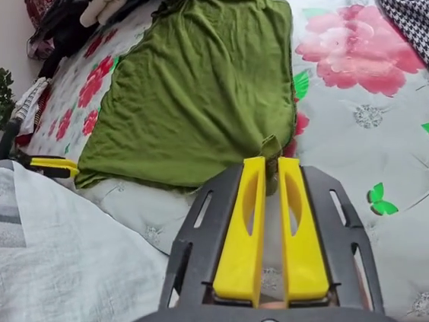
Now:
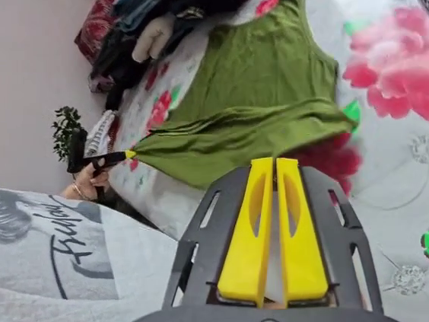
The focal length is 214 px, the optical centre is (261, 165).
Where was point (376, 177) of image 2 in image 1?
[321, 138]
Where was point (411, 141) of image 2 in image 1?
[356, 109]
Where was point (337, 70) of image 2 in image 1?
[291, 45]
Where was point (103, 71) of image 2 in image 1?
[46, 33]
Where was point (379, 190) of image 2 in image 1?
[325, 150]
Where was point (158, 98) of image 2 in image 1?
[97, 64]
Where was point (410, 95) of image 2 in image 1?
[357, 72]
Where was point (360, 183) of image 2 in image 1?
[306, 143]
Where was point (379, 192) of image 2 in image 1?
[324, 151]
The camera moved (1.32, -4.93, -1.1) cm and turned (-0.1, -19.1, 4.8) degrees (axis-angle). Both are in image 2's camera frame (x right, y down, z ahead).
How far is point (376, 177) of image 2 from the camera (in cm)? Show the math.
In image 1: (321, 138)
Lens distortion: too large to triangulate
Depth by eye ≈ 19.8 cm
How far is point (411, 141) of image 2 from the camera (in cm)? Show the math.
In image 1: (356, 109)
Lens distortion: too large to triangulate
Depth by eye ≈ 18.2 cm
